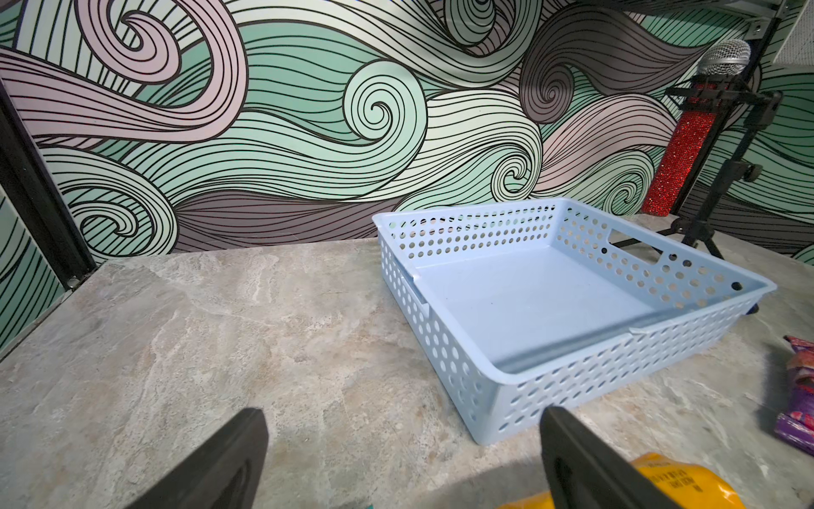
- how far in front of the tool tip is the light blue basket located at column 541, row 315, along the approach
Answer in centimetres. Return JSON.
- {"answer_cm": 21.5}
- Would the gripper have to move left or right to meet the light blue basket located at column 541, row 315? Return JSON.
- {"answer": "right"}
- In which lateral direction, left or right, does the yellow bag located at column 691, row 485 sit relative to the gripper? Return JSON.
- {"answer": "right"}
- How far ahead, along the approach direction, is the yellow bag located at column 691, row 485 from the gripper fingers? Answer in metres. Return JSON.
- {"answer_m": 0.023}
